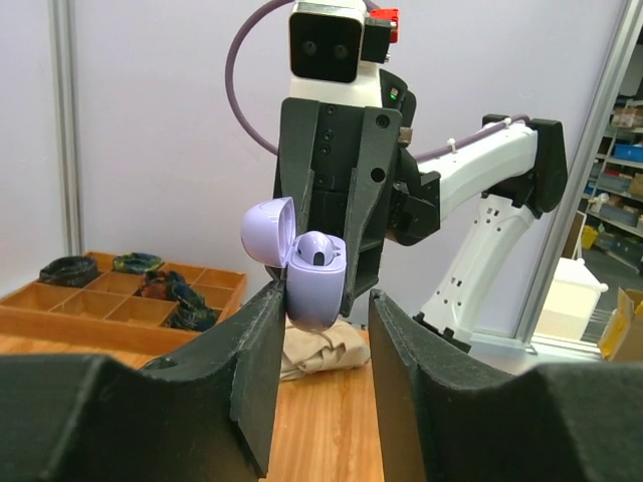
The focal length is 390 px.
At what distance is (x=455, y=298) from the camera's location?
1.683 feet

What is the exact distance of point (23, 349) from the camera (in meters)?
0.58

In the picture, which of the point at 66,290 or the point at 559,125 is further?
the point at 66,290

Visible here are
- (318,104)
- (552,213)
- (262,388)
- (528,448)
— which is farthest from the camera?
(552,213)

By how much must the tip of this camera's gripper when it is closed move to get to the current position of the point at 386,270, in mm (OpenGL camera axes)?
(129, -39, -715)

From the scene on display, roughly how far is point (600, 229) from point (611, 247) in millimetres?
357

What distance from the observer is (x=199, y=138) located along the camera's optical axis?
2.664 feet

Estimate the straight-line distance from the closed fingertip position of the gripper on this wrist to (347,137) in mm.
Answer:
115

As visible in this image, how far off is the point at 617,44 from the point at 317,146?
750mm

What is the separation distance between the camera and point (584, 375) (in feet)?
0.11

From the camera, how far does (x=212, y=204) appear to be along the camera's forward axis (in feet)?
2.79

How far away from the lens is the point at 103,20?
0.76 metres

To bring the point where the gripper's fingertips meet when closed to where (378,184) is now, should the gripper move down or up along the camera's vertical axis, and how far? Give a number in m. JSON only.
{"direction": "up", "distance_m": 0.050}

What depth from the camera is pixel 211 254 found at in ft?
2.90

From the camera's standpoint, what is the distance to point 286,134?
21.6 cm

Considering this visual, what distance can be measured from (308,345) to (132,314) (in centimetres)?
31.9

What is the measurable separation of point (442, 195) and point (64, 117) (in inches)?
31.70

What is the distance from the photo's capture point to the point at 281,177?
0.21 m

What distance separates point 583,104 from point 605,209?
4306mm

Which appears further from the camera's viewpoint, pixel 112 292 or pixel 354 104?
pixel 112 292

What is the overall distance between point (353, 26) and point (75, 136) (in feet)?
2.73

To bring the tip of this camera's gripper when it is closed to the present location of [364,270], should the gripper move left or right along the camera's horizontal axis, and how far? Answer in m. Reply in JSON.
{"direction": "right", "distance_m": 0.022}

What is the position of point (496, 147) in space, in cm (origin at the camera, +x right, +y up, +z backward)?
(18.4, 10.6, -42.4)

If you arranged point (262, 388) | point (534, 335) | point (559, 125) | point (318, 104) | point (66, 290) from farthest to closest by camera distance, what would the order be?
point (534, 335) → point (66, 290) → point (559, 125) → point (318, 104) → point (262, 388)

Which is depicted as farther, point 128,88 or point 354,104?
point 128,88

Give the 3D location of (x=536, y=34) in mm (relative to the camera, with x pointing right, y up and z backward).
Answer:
(379, 382, -705)

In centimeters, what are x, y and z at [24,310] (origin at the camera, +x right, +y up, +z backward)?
(-47.0, -10.3, -60.0)
